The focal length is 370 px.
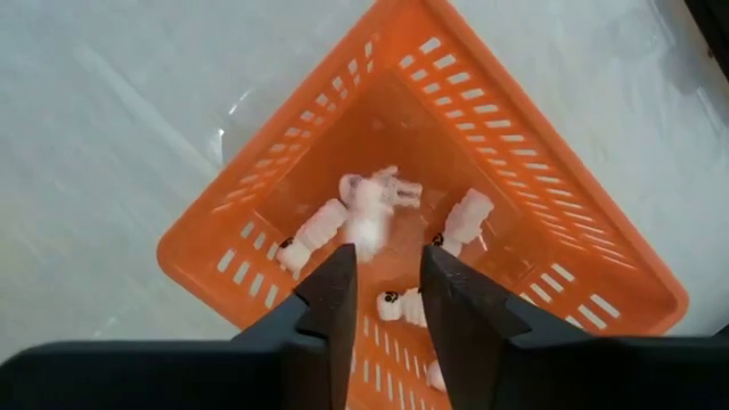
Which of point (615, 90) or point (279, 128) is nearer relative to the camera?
point (279, 128)

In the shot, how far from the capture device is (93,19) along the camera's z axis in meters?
0.142

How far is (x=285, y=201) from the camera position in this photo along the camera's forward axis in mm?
164

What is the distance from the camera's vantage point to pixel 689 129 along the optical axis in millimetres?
178

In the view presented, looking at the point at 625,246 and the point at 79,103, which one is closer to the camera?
the point at 625,246

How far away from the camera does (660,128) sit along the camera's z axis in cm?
17.6

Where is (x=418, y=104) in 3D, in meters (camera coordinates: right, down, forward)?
(0.024, -0.042, 0.157)

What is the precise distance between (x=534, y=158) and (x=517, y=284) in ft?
0.266

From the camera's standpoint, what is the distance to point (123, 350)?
3.4 cm

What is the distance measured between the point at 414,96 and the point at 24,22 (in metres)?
0.153

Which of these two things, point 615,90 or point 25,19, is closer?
point 25,19

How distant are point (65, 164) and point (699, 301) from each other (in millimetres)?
325

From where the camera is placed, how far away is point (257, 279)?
13.7 cm

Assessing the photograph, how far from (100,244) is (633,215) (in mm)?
257

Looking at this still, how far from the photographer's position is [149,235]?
0.165m

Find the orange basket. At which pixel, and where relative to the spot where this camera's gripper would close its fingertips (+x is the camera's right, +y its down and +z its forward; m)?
(433, 171), offset (0.021, -0.033, 0.057)

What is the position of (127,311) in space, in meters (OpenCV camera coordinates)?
(-0.111, 0.051, 0.174)

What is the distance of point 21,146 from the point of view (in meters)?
0.151
